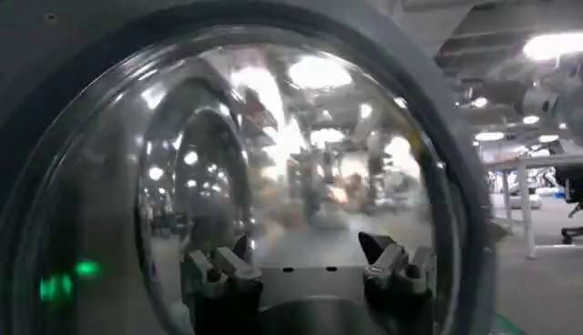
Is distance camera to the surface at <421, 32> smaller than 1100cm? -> yes
